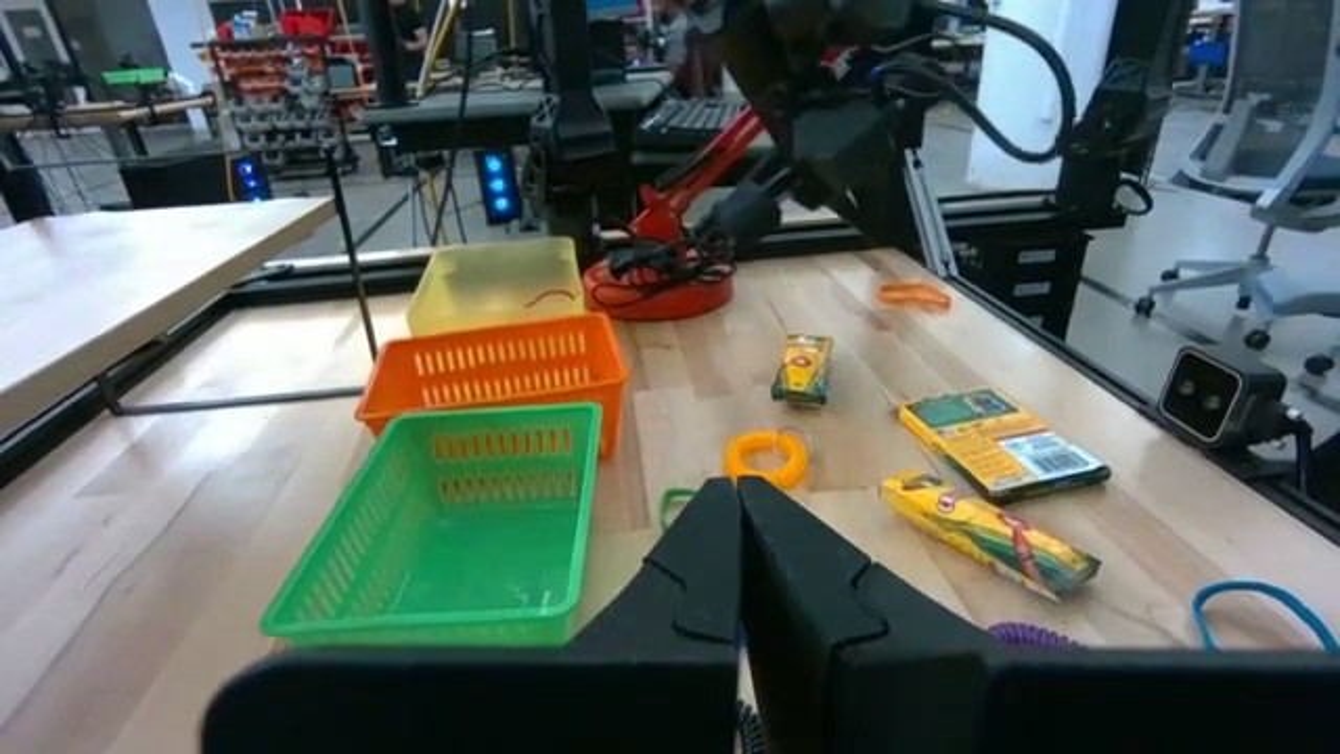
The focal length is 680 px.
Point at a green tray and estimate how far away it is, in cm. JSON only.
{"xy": [444, 556], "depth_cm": 34.5}
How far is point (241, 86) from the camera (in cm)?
462.1
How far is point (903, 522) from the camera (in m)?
0.35
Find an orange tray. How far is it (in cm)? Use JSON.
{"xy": [551, 359], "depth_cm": 48.0}
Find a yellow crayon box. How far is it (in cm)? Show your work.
Pixel: (1031, 556)
Edges: (974, 558), (999, 509)
Size in the image = sqrt((999 - 974)^2 + (558 - 509)^2) = 55 px
Real size: about 2.5 cm
Distance from the camera = focal length * real size / size in the image = 680 * 2.5 / 55 = 30.9 cm
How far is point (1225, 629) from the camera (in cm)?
27.9
